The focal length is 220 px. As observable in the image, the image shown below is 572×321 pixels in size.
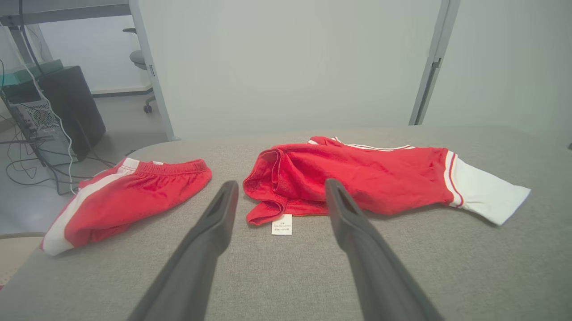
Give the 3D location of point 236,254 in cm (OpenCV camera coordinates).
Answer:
(-5.7, 9.7, 25.0)

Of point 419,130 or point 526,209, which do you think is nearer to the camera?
point 526,209

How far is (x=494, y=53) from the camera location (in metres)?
0.780

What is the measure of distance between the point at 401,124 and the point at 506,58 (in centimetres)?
45.4

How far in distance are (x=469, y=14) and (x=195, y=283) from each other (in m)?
1.080

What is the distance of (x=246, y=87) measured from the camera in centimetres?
77.8

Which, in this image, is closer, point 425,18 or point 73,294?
point 73,294

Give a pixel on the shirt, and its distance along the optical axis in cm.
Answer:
(357, 179), 28.7 cm

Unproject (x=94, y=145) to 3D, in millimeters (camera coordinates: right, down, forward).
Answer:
(-1254, -165, 1399)

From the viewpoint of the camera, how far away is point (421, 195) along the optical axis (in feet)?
0.962

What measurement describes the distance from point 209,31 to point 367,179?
2.255 ft

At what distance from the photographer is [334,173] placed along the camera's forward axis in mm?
287

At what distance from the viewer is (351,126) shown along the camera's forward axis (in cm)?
89.3

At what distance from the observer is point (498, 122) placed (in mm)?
946

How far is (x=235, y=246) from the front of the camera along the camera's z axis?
0.847 feet

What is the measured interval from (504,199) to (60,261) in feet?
1.962

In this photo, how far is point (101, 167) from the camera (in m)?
1.157

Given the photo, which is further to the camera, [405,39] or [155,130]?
[155,130]

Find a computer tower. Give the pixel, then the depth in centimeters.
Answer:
(71, 110), 117.8 centimeters
